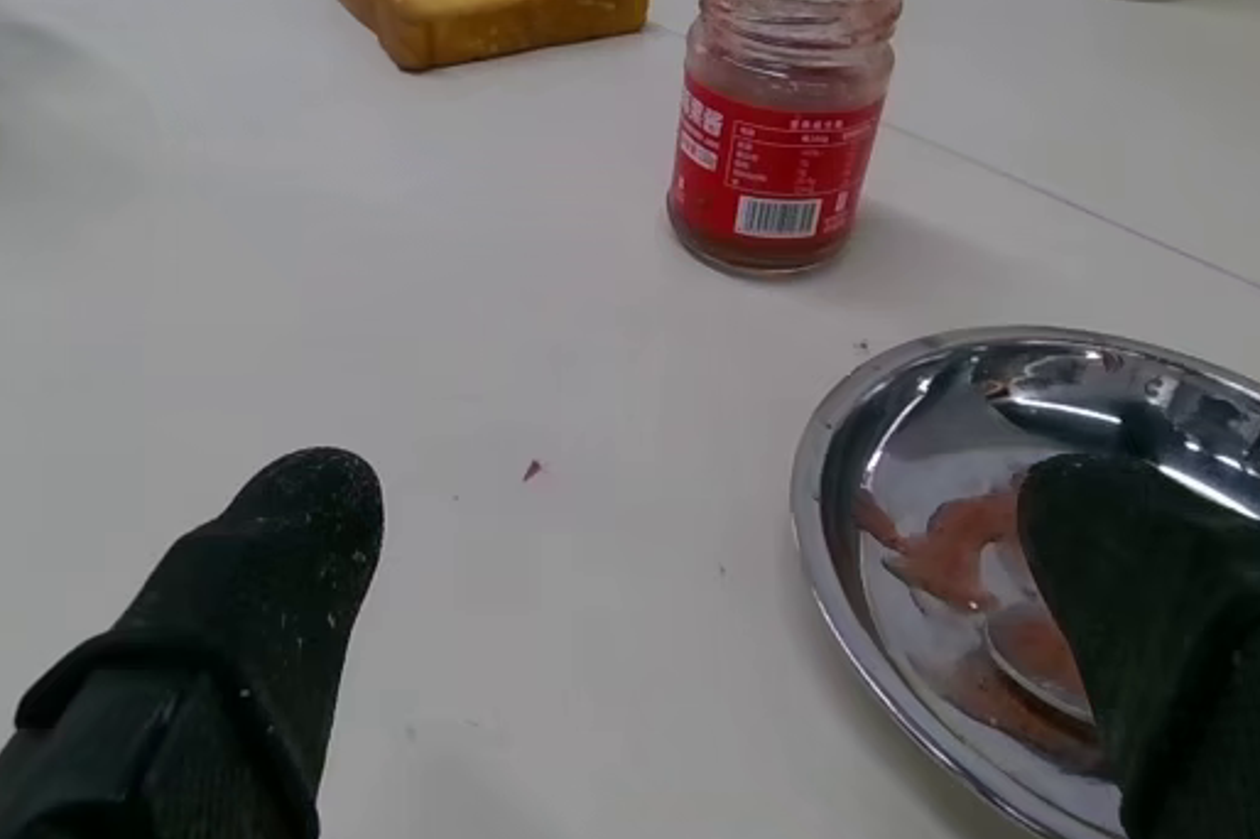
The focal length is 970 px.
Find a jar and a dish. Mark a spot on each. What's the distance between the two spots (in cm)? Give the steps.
Jar: pixel (783, 106), depth: about 26.1 cm
Dish: pixel (839, 565), depth: about 19.0 cm
Gap across the image: about 11.3 cm
Depth gap = 26.1 - 19.0 = 7.1 cm
Straight-line distance = sqrt(gap across the image^2 + depth gap^2) = sqrt(11.3^2 + 7.1^2) = 13.3 cm
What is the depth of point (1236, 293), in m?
0.309
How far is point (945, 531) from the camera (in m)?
0.214
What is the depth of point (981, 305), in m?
0.291
